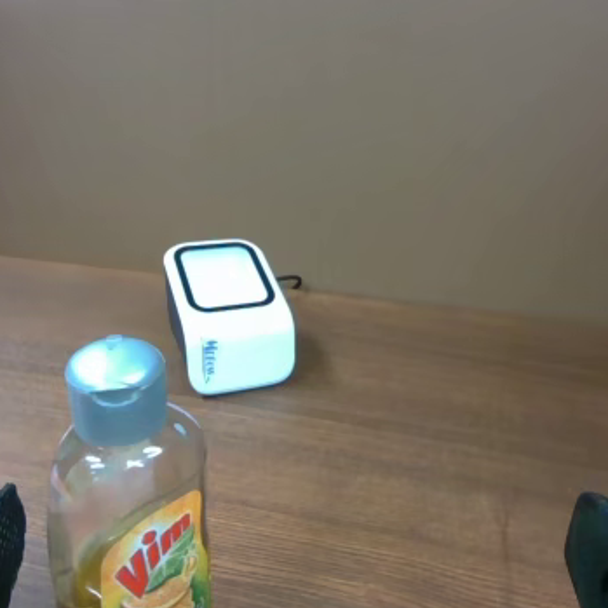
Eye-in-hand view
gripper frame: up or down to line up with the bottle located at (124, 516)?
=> Down
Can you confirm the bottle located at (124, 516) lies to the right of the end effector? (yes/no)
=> No
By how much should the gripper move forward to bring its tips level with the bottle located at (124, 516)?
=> About 71 millimetres
